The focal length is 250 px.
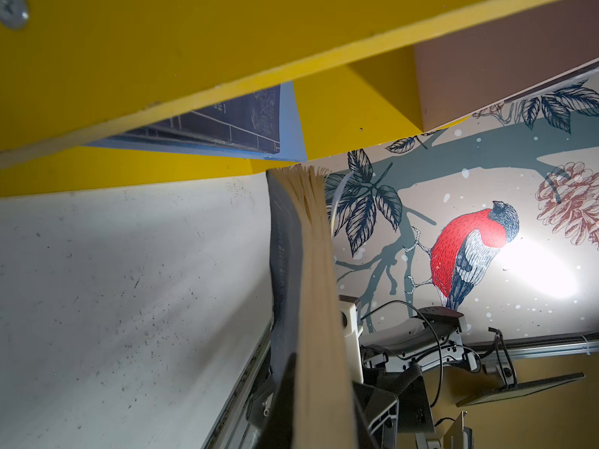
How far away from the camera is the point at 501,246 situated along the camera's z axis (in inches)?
26.81

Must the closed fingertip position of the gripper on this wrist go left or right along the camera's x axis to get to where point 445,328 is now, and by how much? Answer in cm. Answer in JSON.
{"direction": "right", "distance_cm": 29.0}

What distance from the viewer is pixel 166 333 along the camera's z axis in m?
0.30

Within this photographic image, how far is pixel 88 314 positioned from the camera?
22.0cm

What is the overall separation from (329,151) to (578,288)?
0.78 meters

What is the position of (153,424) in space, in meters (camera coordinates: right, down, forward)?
(-0.144, 0.185, 0.262)

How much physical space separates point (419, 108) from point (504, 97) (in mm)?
276

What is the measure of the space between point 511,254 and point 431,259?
0.687 ft

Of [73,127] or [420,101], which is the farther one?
[420,101]

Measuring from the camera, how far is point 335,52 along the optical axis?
0.222 feet

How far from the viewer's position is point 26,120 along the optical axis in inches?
3.43

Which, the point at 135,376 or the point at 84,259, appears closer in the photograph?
the point at 84,259

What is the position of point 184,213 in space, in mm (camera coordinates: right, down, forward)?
(-158, -15, 357)

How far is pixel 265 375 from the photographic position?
0.08m

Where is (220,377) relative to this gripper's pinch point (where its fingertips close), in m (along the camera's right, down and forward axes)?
(-0.117, 0.158, 0.282)

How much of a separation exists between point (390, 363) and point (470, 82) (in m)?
0.40

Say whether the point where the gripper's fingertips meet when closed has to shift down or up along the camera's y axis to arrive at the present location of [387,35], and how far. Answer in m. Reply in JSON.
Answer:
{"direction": "up", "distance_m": 0.095}

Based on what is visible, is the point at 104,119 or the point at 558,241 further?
the point at 558,241

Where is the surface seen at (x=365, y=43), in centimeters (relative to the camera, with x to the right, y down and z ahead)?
(1.8, -4.5, 6.6)

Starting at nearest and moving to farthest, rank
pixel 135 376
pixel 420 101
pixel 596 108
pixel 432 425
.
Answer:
pixel 135 376 < pixel 432 425 < pixel 420 101 < pixel 596 108

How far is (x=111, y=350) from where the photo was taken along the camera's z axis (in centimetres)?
23.4

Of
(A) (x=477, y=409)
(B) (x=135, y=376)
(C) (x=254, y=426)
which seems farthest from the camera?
(A) (x=477, y=409)

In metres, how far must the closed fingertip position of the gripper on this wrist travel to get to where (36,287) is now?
0.21

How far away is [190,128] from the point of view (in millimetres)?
121

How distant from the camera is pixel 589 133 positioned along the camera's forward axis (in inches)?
22.95

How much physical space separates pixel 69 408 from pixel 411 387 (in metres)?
0.34

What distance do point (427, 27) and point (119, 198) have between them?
0.973 ft
